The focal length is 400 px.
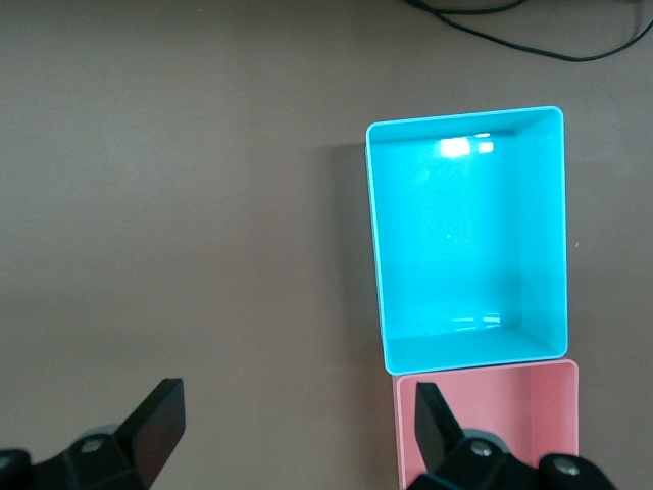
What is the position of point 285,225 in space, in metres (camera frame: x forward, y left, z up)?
(0.591, 0.066, 0.032)

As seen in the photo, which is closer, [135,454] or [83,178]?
[135,454]

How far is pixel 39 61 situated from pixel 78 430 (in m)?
0.559

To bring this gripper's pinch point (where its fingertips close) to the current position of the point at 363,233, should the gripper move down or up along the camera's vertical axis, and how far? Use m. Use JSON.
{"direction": "up", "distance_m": 0.080}

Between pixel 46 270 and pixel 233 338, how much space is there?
30.0 centimetres

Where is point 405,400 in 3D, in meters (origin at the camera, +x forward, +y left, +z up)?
(0.608, -0.118, -0.238)

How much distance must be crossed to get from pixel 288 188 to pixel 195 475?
1.578ft

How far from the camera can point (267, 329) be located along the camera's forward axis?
607mm

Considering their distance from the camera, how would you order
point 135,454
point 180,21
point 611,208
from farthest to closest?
1. point 611,208
2. point 180,21
3. point 135,454

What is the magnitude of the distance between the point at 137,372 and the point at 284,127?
438mm

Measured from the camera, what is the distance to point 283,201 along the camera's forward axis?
588 millimetres

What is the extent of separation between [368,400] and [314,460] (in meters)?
0.133

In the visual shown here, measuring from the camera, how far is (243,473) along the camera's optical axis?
0.630m

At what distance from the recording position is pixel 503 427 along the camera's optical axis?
0.623 meters

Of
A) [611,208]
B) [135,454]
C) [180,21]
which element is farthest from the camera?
[611,208]

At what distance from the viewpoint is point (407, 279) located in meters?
0.602

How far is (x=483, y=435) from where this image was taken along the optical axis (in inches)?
24.56

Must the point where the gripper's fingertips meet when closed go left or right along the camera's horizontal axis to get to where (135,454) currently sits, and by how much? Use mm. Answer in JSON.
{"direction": "left", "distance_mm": 45}

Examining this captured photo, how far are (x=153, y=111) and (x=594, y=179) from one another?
664 millimetres

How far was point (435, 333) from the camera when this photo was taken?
2.002 ft

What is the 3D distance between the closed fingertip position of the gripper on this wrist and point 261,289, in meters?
0.446

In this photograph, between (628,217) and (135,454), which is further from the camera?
(628,217)

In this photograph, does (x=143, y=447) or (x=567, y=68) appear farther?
(x=567, y=68)

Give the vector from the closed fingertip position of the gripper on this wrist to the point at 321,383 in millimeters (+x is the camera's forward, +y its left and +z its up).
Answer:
(453, 0, -154)

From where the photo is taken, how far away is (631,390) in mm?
625

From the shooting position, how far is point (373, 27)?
56.5cm

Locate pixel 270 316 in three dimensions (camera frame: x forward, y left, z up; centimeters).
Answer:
(60.5, 8.9, -10.8)
